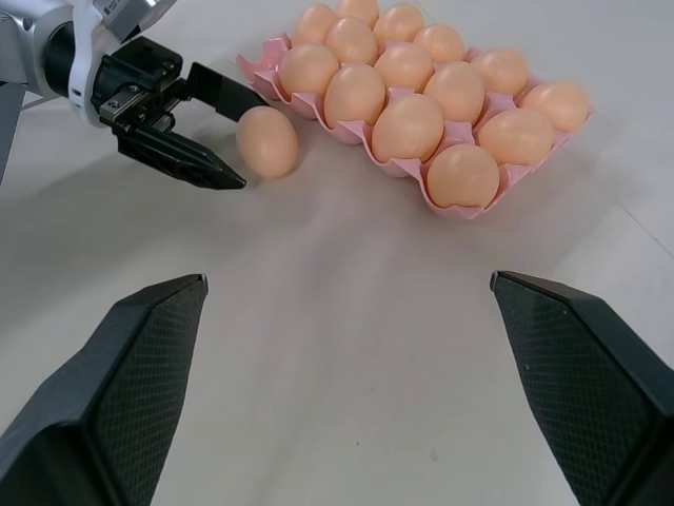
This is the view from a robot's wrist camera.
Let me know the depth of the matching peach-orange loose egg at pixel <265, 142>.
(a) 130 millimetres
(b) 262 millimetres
b
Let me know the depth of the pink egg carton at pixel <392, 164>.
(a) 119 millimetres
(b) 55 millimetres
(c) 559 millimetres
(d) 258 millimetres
d
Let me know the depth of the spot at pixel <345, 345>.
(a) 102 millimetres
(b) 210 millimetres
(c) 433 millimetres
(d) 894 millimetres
b
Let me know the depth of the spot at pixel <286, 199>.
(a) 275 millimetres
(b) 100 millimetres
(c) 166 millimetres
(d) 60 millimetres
a
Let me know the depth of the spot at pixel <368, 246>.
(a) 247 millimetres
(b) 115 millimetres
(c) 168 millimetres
a
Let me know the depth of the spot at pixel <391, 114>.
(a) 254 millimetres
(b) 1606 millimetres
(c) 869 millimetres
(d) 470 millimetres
a
